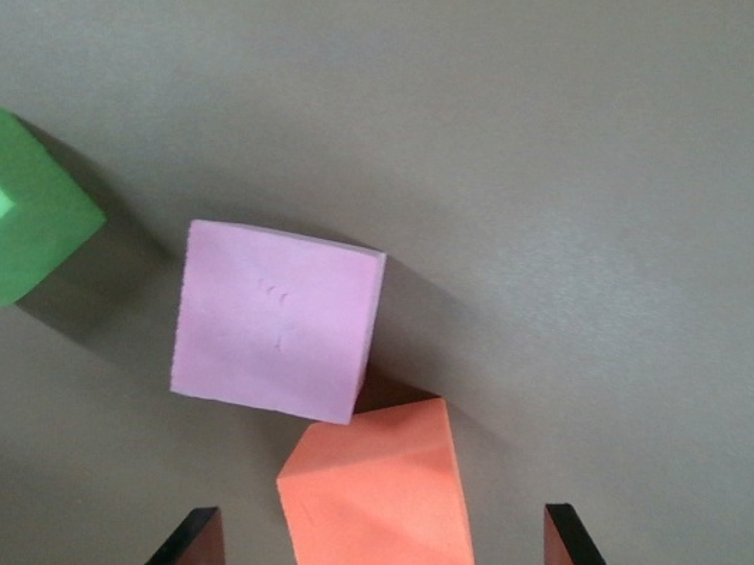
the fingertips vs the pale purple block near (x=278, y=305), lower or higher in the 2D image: Lower.
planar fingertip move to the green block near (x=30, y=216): 13 cm left / 9 cm up.
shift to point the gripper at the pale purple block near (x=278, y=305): 4 cm left / 6 cm up.
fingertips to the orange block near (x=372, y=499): 3 cm.
